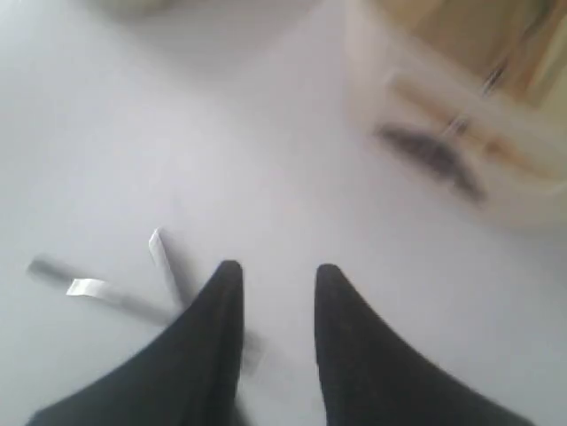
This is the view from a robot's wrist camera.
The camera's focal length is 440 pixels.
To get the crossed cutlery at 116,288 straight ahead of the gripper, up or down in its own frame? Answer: down
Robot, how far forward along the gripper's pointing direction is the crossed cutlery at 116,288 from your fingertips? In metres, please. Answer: roughly 0.138 m
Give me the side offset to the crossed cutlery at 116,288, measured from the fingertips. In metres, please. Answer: left by 0.102 m
